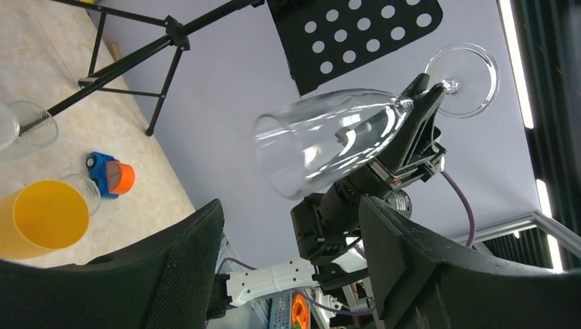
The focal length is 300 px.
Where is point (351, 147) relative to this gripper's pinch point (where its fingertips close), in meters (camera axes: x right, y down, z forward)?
(0.035, -0.030, 0.033)

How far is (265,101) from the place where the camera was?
0.836 meters

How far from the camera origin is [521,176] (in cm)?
81.3

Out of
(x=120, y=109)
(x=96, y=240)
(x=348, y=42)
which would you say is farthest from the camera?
(x=120, y=109)

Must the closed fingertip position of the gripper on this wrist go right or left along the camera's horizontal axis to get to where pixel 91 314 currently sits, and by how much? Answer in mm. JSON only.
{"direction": "left", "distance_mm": 38}

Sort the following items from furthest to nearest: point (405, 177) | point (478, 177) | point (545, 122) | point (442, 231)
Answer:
1. point (545, 122)
2. point (442, 231)
3. point (478, 177)
4. point (405, 177)

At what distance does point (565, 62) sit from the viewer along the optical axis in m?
2.053

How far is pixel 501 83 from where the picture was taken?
29.26 inches

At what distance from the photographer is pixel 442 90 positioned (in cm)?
23.4

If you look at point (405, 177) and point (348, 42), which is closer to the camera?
point (405, 177)

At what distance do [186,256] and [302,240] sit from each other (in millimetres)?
313

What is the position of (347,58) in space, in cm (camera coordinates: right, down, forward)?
(9.1, -18.5, 51.5)

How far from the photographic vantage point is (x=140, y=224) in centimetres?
67.2

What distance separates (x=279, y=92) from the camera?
82.4 cm

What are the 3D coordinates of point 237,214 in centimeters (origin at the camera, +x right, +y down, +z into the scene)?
(-18.8, 16.3, 96.4)

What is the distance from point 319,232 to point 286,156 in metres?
0.231

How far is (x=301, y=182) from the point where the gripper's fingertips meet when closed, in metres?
0.028

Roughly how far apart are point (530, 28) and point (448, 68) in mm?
2775

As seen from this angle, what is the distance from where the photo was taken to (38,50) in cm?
57.6

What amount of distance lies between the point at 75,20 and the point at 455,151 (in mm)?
1019

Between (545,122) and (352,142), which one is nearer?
(352,142)

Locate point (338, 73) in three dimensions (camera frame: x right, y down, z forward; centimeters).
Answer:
(7.5, -15.9, 51.9)

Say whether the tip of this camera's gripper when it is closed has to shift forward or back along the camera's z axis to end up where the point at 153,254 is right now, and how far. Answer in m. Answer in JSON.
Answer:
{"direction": "back", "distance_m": 0.072}

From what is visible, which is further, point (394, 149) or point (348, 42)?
point (348, 42)

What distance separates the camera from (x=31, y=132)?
427mm

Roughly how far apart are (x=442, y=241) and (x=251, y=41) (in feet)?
2.621

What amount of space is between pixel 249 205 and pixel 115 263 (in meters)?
0.893
